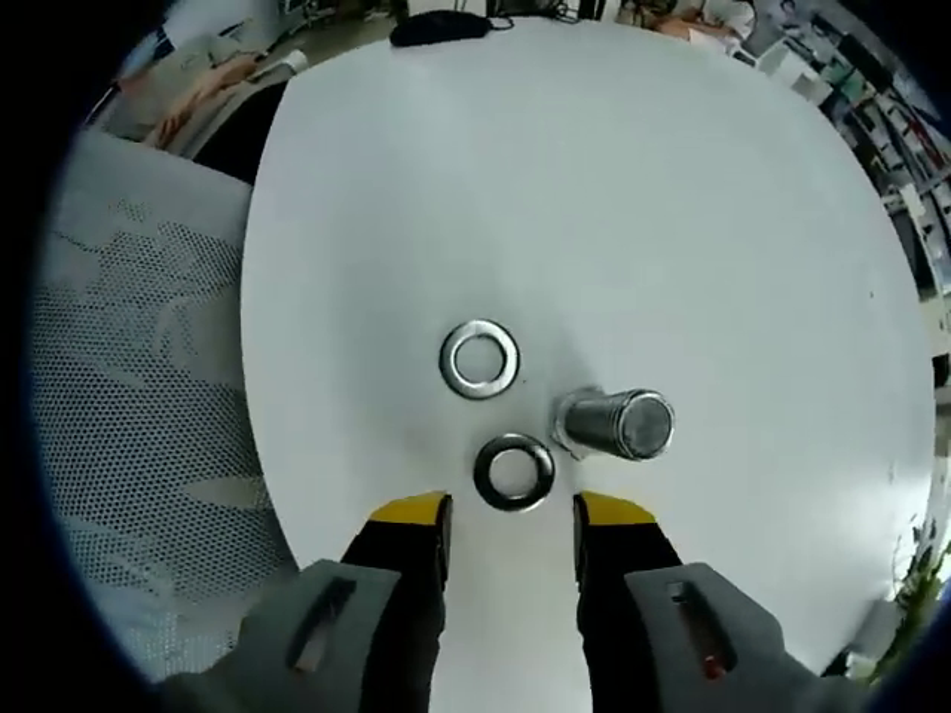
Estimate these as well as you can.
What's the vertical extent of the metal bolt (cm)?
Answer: 7 centimetres
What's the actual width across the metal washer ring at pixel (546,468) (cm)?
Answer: 4 centimetres
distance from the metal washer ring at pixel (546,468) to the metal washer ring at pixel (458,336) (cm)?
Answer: 7 centimetres
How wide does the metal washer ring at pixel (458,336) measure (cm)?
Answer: 4 centimetres
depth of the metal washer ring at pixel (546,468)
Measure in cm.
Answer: 14 centimetres
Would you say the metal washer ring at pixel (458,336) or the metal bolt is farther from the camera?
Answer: the metal washer ring
